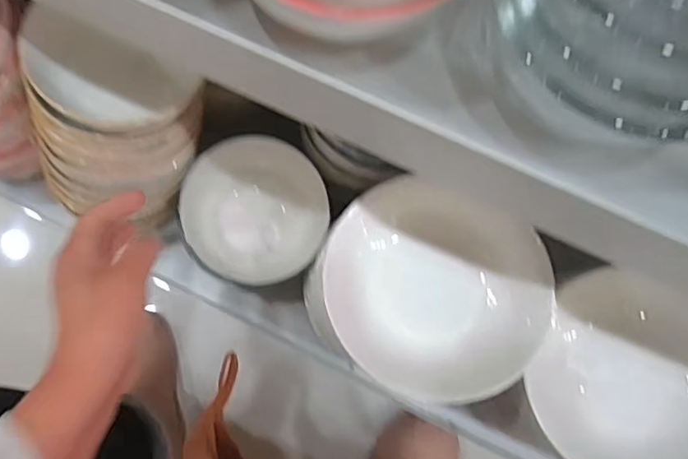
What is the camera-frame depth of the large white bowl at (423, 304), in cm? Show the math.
Edge pixels: (322, 290), (555, 290)
Actual span parallel to the image plane ≈ 19.2 cm
Span in the image = 555 - 322 = 233 px
Focal length ≈ 570 px
Depth = focal length × actual span / span in the image = 570 × 19.2 / 233 = 47.0 cm
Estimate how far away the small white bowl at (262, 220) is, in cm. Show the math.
Edge pixels: (177, 210), (330, 210)
Actual span parallel to the image plane ≈ 16.3 cm
Span in the image = 330 - 177 = 153 px
Depth = focal length × actual span / span in the image = 570 × 16.3 / 153 = 60.7 cm
